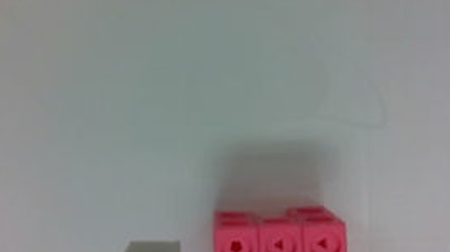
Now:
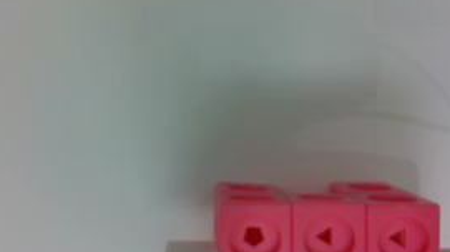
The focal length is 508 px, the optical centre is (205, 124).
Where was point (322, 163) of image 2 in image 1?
[285, 190]
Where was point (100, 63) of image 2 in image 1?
[140, 127]
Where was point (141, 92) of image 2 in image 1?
[167, 145]
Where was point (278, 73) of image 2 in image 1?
[255, 133]
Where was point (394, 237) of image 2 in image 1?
[320, 243]
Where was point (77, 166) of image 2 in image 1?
[126, 194]
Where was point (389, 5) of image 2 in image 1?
[327, 88]
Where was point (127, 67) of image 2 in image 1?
[157, 129]
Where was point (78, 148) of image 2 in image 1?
[127, 182]
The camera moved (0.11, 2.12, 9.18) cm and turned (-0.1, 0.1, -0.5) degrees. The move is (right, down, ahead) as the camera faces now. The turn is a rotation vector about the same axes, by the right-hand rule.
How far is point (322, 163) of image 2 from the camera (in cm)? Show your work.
Same point in image 1: (285, 190)
Lens distortion: small
Without the rotation = (285, 190) rotated by (0.1, -0.1, 0.5) degrees = (283, 190)
Shift in x = 283 - 322 = -39 px
Pixels from centre = 283 - 205 = 78 px
Depth = (focal length · move right - pixels from centre · move ahead) / shift = (508 · 0.11 - 78 · 9.18) / (-39) = (55.88 - 716.04) / (-39) = -660.16 / (-39) = 16.9 cm
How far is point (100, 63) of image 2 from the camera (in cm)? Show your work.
Same point in image 1: (140, 127)
Lens distortion: small
Without the rotation = (140, 127) rotated by (0.1, -0.1, 0.5) degrees = (139, 126)
Shift in y = 126 - 63 = 63 px
Pixels from centre = 126 - 124 = 2 px
Depth = (focal length · move down - pixels from centre · move ahead) / shift = (508 · 2.12 - 2 · 9.18) / 63 = (1076.96 - 18.36) / 63 = 1058.6 / 63 = 16.8 cm
